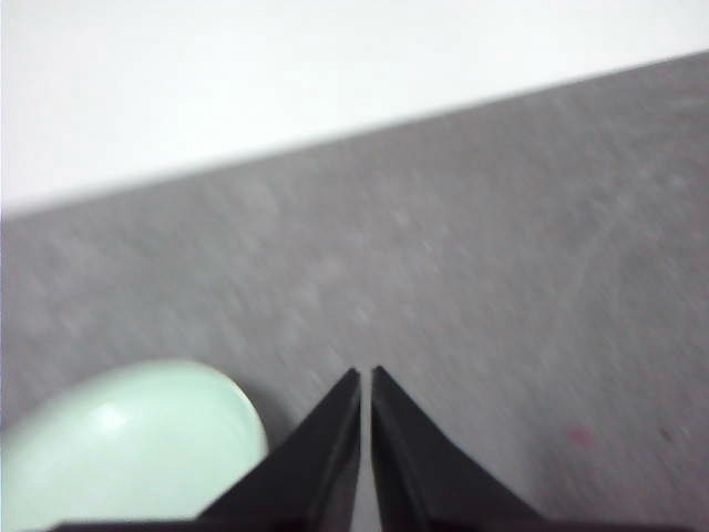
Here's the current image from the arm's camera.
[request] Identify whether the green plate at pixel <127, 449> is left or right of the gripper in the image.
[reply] left
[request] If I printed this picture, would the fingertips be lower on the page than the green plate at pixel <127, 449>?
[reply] no
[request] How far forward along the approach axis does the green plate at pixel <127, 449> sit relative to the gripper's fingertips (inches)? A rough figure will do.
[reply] 6
